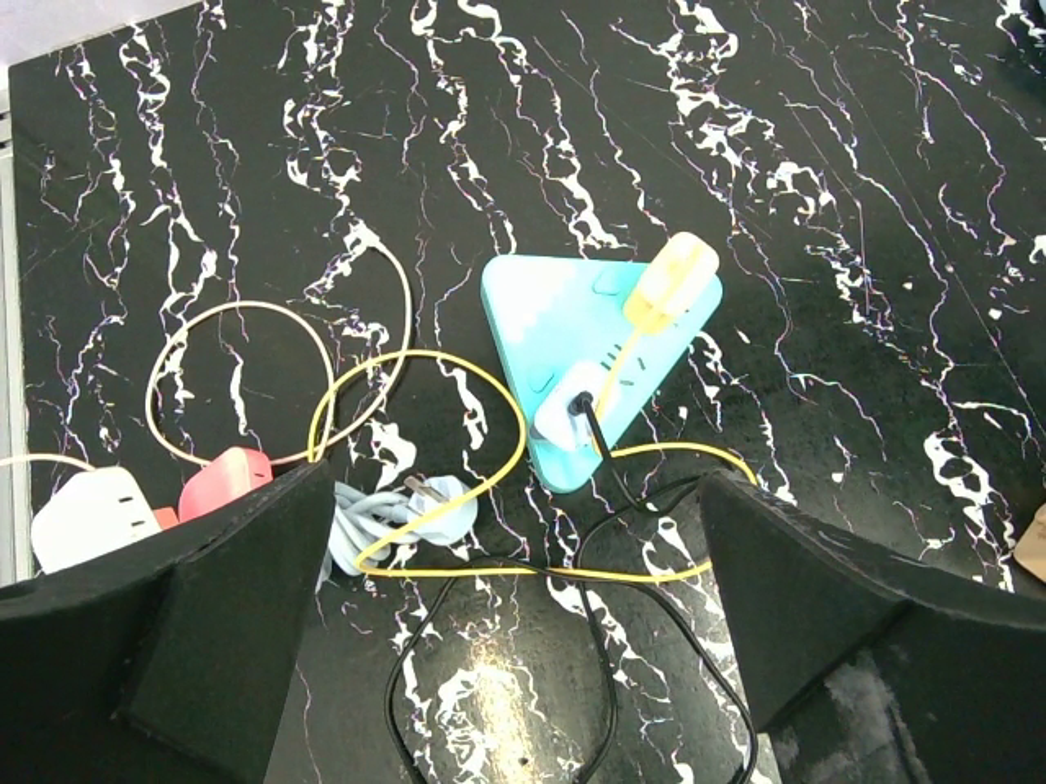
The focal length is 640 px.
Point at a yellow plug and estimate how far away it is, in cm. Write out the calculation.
Location: (680, 270)
Opposite edges: (636, 329), (703, 242)
Apparent size = sqrt((703 - 636)^2 + (329 - 242)^2) = 110 px
Actual size: about 5.6 cm
Depth = focal length * actual size / apparent size = 640 * 5.6 / 110 = 32.6 cm
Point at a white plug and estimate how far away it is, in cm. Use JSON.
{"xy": [100, 513], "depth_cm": 28.3}
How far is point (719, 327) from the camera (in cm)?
38.3
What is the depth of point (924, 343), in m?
0.365
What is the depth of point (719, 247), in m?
0.397
